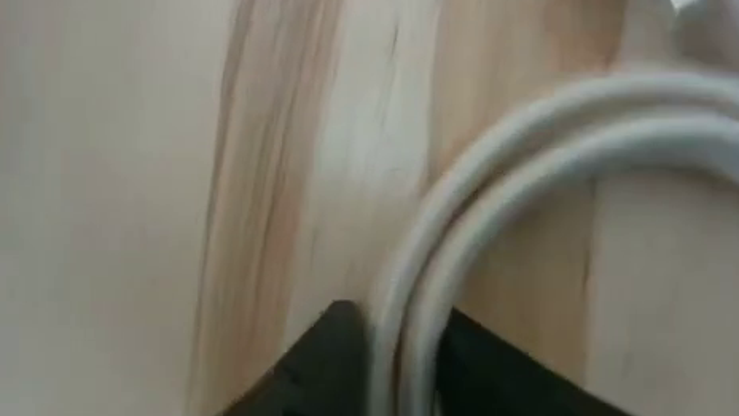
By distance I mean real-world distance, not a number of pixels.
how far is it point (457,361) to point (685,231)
5.3 centimeters
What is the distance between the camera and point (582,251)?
9.7 centimeters
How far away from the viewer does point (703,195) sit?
10.0 centimeters
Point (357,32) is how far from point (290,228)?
3.7 centimeters
